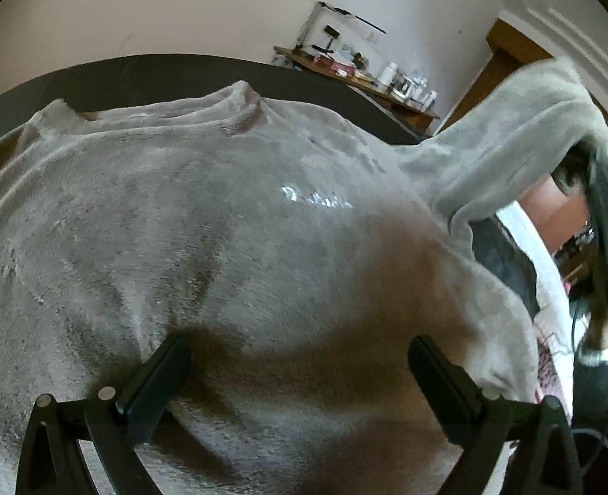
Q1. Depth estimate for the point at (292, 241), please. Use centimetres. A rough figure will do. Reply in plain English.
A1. Relative to the camera, the point at (292, 241) sits at a depth of 17 centimetres.

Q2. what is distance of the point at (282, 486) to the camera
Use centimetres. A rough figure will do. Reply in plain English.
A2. The point at (282, 486) appears at a camera distance of 8 centimetres.

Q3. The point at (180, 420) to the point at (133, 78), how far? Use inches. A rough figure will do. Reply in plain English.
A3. A string stretched from the point at (180, 420) to the point at (133, 78) would measure 16 inches.

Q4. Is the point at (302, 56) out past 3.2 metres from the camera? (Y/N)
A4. N

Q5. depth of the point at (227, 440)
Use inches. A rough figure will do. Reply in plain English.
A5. Looking through the camera, the point at (227, 440) is about 3 inches away.

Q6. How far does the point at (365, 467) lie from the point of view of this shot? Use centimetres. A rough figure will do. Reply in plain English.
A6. The point at (365, 467) is at a depth of 10 centimetres.

